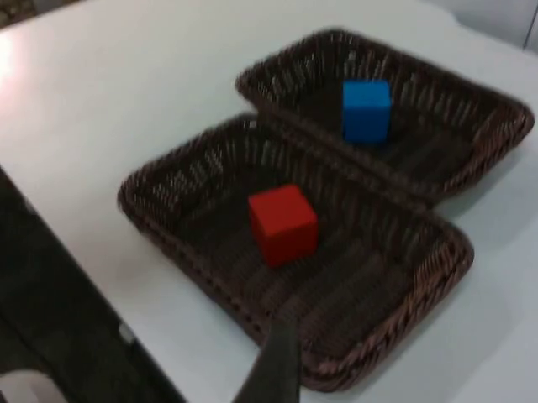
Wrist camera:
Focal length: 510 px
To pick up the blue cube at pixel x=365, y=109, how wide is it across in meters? 0.051 m
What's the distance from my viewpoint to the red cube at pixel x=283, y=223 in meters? 0.443 m
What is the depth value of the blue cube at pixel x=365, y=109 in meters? 0.549 m
